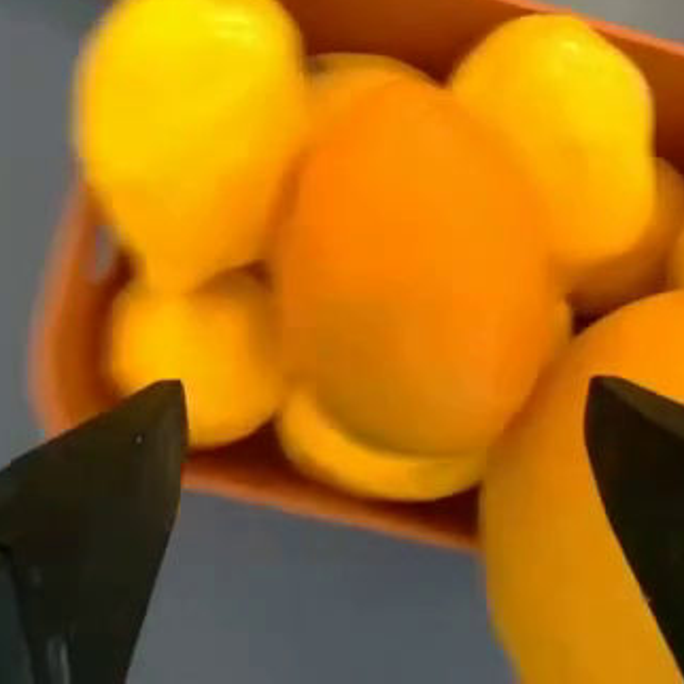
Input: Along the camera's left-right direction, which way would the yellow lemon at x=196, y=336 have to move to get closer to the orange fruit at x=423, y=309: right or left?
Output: right
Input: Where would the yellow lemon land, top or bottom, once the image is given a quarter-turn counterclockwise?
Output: bottom
